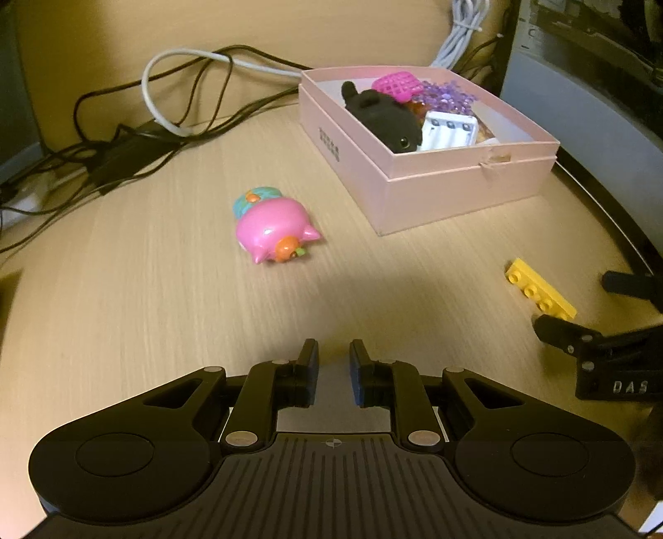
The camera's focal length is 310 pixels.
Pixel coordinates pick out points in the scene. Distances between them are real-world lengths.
Input: How much distance lies between pixel 264,486 and pixel 474,89, point to point? No need to be exact. Use a full sentence.
Output: The segment joining pixel 264,486 and pixel 474,89 has a length of 41 cm.
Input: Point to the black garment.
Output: No black garment in view, so I can't say.
Input: I'm trying to tell which is farther from the camera, the pink box seen at 435,187 or pixel 465,51. Use a full sentence.
Output: Comparing how far the pink box seen at 435,187 and pixel 465,51 are from the camera, the farther is pixel 465,51.
Input: Tell me which of the table seen at 166,299 and pixel 441,515 is more distant from the lens. Use a full sentence.
Output: Between pixel 441,515 and the table seen at 166,299, the one that lies farther from the camera is the table seen at 166,299.
